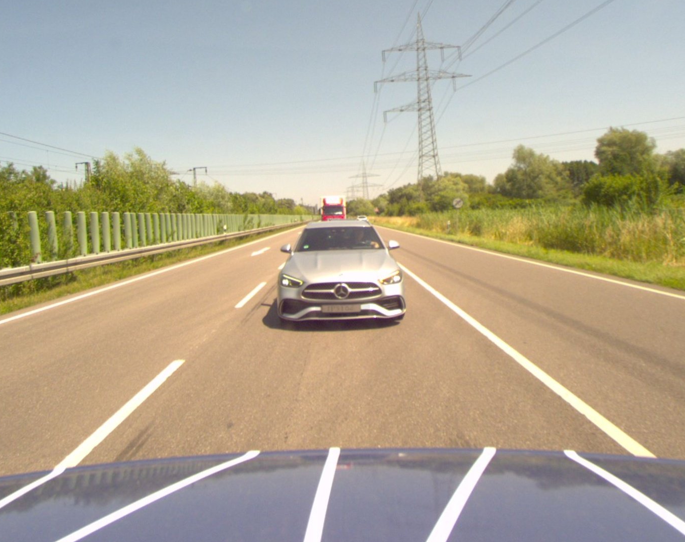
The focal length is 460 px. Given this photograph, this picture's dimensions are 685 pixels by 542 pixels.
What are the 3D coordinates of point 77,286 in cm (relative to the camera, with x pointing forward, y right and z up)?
(1177, -683, -36)

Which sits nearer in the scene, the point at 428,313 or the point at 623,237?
the point at 428,313

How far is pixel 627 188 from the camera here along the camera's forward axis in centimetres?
2567

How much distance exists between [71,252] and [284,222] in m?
47.3

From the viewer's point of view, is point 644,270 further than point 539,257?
No

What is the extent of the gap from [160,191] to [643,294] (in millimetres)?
24054

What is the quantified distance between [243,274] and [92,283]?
4.08 meters

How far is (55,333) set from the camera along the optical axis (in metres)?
7.32

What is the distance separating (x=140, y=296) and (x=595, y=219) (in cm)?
1327

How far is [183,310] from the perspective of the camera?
8.69 metres

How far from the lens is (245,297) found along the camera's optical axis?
388 inches

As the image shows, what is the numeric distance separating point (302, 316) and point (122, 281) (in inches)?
356

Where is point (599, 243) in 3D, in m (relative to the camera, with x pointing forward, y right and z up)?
(14.43, 7.98, 0.90)

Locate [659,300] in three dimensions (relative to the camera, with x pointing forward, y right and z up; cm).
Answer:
(815, 547, -48)

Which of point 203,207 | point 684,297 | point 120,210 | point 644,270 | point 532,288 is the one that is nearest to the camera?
point 684,297

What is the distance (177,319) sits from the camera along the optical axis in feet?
25.9

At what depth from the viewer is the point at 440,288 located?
10.2 meters

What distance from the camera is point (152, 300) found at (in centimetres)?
991

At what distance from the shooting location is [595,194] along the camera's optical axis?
2861 centimetres

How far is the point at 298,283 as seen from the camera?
6190 millimetres

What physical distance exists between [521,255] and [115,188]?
53.7 feet

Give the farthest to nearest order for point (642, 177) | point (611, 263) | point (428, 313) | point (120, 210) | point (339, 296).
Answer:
1. point (642, 177)
2. point (120, 210)
3. point (611, 263)
4. point (428, 313)
5. point (339, 296)
